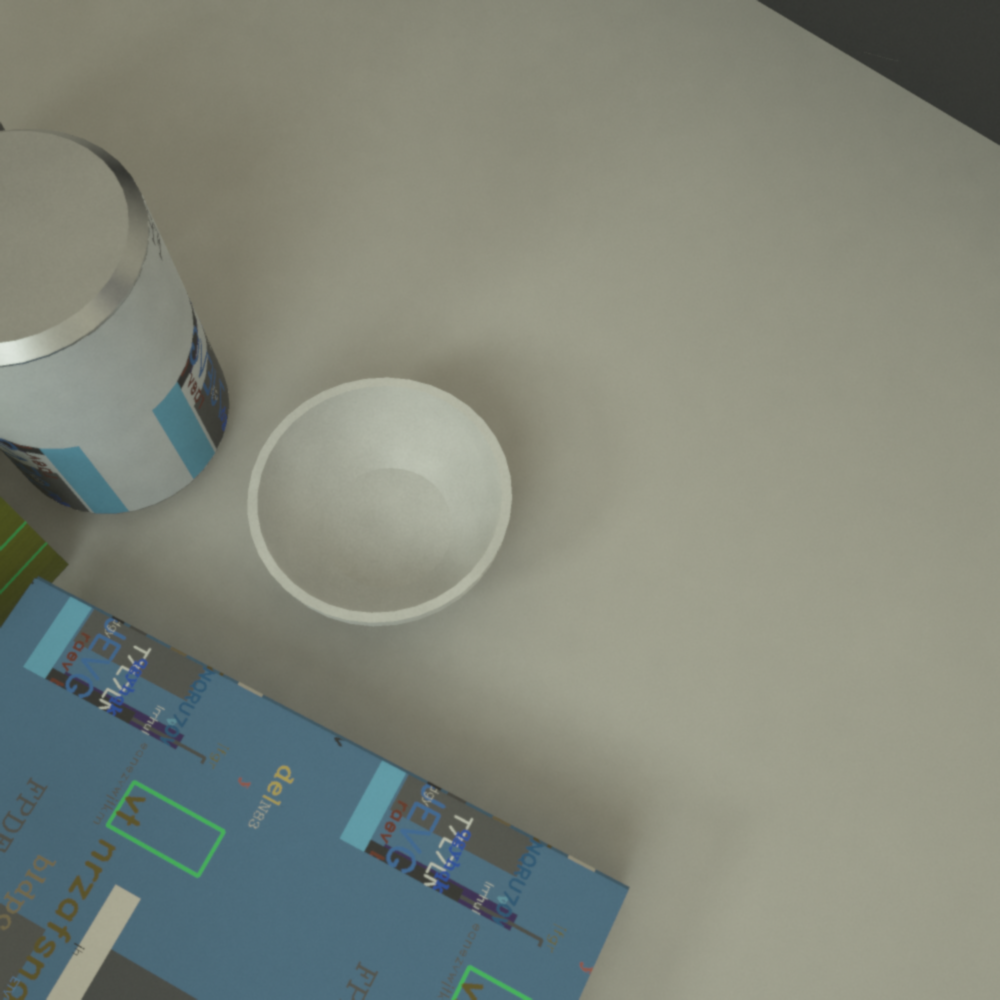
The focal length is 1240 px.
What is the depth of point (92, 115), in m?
0.473
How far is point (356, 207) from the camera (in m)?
0.456
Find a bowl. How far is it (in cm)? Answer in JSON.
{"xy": [379, 501], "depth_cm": 40.8}
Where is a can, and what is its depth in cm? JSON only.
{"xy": [97, 335], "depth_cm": 31.9}
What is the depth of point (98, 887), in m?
0.335
